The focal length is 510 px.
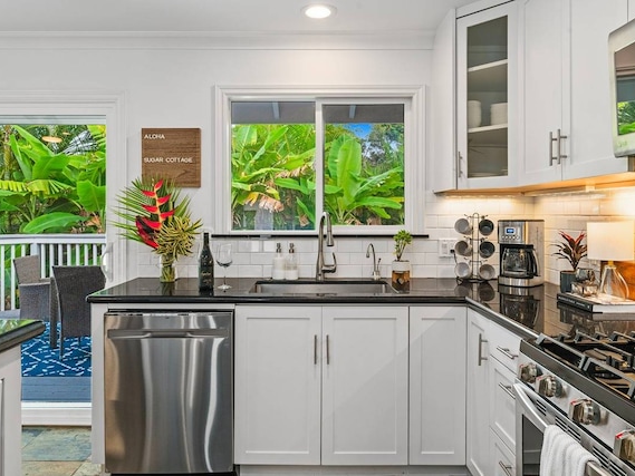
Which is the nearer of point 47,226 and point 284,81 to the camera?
point 284,81

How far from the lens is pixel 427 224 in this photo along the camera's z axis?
3098mm

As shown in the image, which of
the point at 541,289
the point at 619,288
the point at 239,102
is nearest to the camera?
the point at 619,288

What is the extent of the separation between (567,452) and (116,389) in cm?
196

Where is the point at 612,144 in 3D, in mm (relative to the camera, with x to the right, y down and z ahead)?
(980, -312, 1694)

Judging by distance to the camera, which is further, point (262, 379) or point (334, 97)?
point (334, 97)

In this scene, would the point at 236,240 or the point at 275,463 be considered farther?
the point at 236,240

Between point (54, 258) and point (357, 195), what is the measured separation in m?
3.99

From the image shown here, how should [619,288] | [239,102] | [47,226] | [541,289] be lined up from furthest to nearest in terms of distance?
[47,226]
[239,102]
[541,289]
[619,288]

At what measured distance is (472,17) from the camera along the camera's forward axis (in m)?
2.65

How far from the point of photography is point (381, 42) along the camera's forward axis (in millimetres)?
3065

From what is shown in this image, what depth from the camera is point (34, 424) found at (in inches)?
122

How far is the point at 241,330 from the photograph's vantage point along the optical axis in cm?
244

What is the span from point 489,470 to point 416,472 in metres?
0.52

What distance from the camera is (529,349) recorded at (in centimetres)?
156

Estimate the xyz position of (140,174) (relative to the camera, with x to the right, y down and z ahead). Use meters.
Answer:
(-1.08, -0.39, 3.07)

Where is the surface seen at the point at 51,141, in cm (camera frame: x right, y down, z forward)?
(-300, -110, 567)

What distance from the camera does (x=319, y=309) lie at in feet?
8.02

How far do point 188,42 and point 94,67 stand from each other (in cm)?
59

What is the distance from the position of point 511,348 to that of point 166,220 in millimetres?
1992

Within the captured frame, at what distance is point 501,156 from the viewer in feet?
8.43

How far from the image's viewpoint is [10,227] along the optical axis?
5.93m

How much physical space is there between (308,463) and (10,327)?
1.67m
